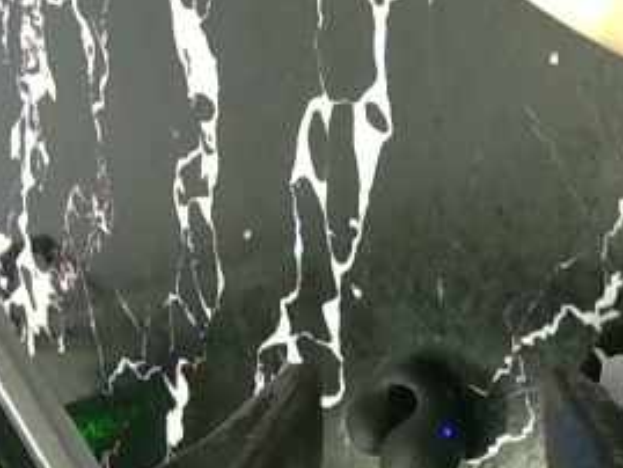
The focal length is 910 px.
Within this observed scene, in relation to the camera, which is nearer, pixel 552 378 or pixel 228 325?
pixel 552 378

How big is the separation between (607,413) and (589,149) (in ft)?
0.14

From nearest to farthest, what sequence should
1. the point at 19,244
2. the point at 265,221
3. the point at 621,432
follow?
1. the point at 621,432
2. the point at 265,221
3. the point at 19,244

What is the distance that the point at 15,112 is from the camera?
1.037 ft

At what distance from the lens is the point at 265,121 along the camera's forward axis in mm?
201

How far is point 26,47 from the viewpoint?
0.972ft

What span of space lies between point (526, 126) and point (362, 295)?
0.191ft

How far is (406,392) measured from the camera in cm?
17.4

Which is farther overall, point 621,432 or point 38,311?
point 38,311

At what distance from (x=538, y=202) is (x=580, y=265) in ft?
0.04

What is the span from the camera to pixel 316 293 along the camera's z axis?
0.655 ft

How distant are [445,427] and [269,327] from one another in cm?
6.4

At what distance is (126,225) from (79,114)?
0.119 ft

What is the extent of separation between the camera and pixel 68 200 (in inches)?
11.72

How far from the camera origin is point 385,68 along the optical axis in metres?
0.17

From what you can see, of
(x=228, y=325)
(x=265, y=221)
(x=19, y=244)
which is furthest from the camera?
(x=19, y=244)

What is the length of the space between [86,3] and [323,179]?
4.14 inches

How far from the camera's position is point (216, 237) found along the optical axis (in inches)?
9.01

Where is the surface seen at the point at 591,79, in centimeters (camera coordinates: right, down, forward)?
(4.1, -2.3, 13.1)

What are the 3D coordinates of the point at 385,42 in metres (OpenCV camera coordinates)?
(0.014, -0.034, 0.165)

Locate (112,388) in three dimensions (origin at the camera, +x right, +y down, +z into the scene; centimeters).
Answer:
(-6.4, 5.0, 30.6)

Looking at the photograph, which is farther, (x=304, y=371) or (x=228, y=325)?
(x=228, y=325)

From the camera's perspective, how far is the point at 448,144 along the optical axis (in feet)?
0.52
